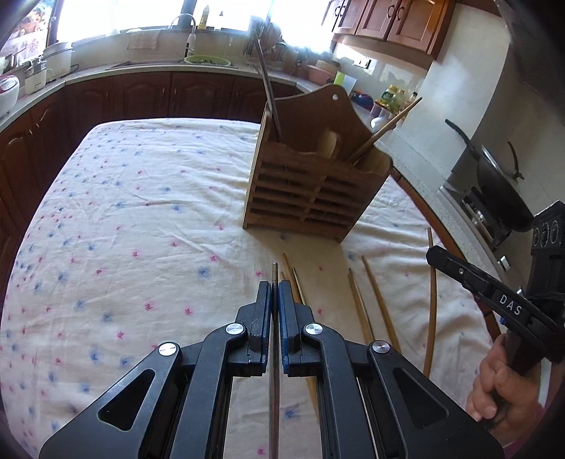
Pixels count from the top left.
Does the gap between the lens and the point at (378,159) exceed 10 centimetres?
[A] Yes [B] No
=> [A]
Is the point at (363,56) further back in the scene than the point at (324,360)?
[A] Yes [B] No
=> [A]
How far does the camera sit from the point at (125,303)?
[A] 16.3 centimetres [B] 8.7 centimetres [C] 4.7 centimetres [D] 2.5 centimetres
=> [A]
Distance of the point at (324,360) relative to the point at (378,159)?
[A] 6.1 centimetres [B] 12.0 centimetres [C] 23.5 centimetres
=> [C]
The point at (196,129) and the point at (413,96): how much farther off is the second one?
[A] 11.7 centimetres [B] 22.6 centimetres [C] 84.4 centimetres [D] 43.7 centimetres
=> [D]
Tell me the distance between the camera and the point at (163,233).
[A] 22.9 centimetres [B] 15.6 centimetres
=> [A]
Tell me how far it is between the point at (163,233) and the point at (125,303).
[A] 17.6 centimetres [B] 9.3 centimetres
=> [B]
